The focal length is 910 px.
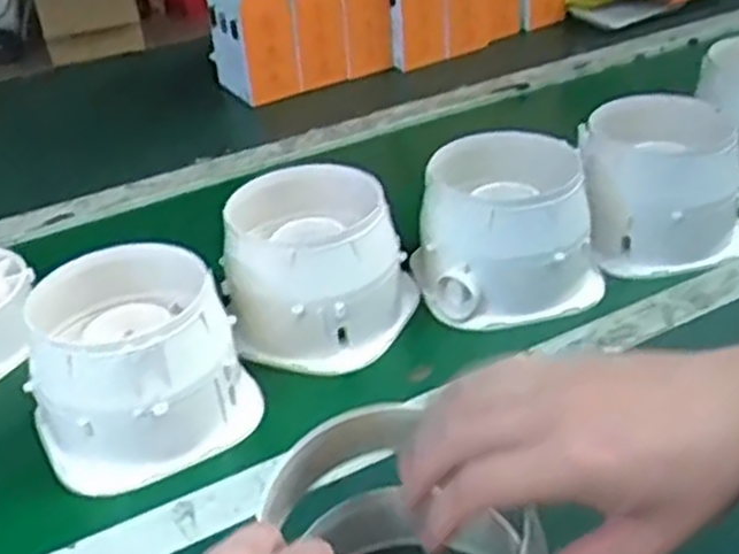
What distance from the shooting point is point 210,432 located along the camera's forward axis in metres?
0.58

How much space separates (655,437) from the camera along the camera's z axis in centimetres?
34.3

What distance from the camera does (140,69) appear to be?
3.575 feet

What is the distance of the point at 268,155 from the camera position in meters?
0.93

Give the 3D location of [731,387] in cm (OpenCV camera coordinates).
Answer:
(14.1, 4.3, 35.4)

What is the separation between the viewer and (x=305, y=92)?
1.09 metres

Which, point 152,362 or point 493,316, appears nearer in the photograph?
point 152,362

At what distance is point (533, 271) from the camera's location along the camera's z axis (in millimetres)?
652

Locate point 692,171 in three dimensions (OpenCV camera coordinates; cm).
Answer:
(22.0, -7.2, 61.9)

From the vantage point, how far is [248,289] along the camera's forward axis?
63.3 cm

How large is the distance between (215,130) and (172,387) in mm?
601

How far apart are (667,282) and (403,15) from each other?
1.769 feet

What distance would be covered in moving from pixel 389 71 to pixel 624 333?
582 millimetres

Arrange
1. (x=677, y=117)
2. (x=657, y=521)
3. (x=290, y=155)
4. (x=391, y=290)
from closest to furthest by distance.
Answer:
(x=657, y=521)
(x=391, y=290)
(x=677, y=117)
(x=290, y=155)

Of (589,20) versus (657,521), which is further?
(589,20)

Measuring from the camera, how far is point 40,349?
54.8 cm

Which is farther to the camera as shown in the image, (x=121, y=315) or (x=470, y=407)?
(x=121, y=315)

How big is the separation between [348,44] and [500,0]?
19.9cm

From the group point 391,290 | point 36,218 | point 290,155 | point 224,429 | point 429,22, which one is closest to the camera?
point 224,429

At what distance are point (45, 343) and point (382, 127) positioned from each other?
0.52m

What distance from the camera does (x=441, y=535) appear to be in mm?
366

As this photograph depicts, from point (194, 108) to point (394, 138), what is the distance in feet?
0.80

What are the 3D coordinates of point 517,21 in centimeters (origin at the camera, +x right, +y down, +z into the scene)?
(18.6, -32.1, 114.2)
